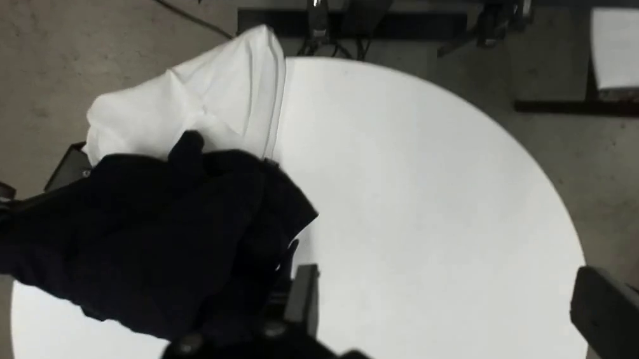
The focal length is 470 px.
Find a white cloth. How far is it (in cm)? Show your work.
Location: (215, 96)
Opposite edges: (96, 98), (283, 90)
Size in pixels = √((283 − 96)² + (98 − 90)²) = 187 px
Actual size ≈ 25.0 cm
Depth = focal length × actual size ÷ size in pixels = 470 × 25.0 ÷ 187 = 62.8 cm
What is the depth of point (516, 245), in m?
0.67
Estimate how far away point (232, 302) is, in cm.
45.4
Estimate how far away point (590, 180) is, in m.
1.52
